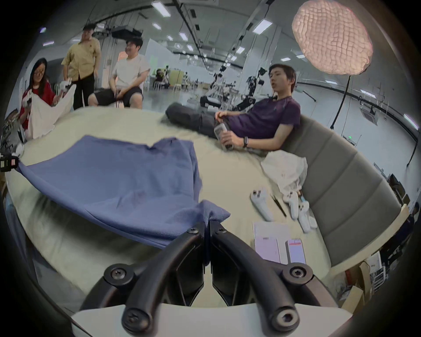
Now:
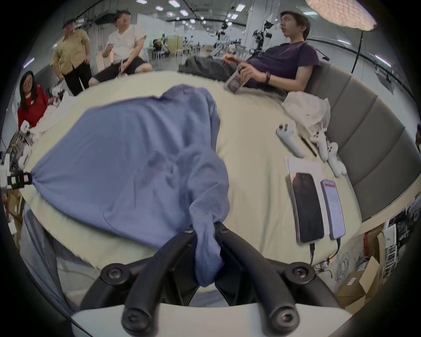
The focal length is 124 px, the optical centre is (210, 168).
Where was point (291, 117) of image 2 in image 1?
[268, 177]
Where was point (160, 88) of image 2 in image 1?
[152, 137]
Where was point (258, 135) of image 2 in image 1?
[232, 202]
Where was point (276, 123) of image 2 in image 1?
[251, 187]
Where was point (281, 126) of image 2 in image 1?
[254, 192]
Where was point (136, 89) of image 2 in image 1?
[129, 131]
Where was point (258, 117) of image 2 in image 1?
[235, 181]
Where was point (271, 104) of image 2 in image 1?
[251, 162]
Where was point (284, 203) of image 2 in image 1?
hidden
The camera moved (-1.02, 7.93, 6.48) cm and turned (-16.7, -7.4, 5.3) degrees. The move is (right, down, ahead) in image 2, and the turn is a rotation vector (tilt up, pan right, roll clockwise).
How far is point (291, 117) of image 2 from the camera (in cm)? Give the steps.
Match in image 1: (268, 177)
Lens distortion: too large to triangulate
Depth by eye ~ 44.4 cm
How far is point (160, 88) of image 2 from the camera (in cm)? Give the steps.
Match in image 1: (152, 137)
Lens distortion: too large to triangulate
Depth by eye ~ 48.2 cm
